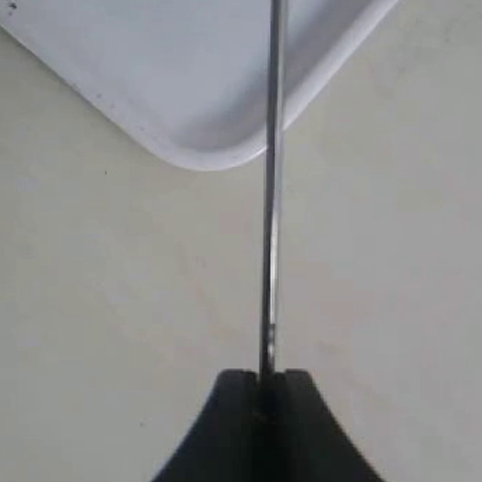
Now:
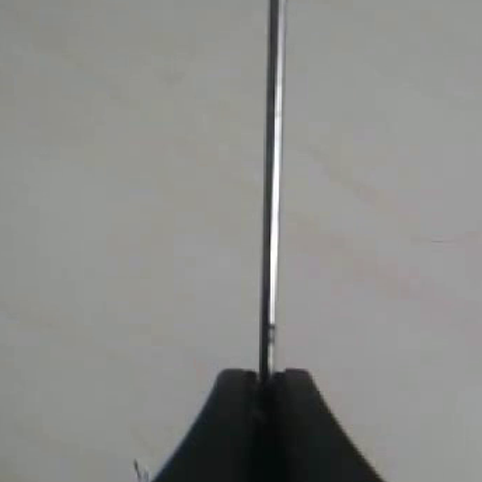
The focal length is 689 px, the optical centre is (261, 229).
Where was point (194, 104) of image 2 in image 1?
[344, 388]
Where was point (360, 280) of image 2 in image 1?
out of view
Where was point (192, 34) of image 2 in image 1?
[363, 291]
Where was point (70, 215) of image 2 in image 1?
out of view
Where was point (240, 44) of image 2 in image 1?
[424, 317]
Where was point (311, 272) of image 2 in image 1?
out of view
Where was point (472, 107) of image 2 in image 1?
out of view
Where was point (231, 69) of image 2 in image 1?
[405, 350]
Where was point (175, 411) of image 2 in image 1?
out of view
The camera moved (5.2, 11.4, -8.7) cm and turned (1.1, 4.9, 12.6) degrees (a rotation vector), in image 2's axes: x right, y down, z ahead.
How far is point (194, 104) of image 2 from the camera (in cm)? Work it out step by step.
Match in image 1: (344, 388)
Lens distortion: small
With the camera's turn undone = (344, 388) rotated by (-1.1, -4.9, -12.6) degrees = (319, 385)
Disparity in y = 385 − 104 = 281 px
Pixels from centre = 385 − 229 = 156 px
Depth = (focal length × move down − pixels from centre × move ahead) / disparity = (689 × 11.4 − 156 × (-8.7)) / 281 = (7854.6 − (-1357.2)) / 281 = 9211.8 / 281 = 32.8 cm
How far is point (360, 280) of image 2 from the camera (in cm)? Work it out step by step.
Match in image 1: out of view, so can't triangulate
Estimated depth ≈ 33.0 cm
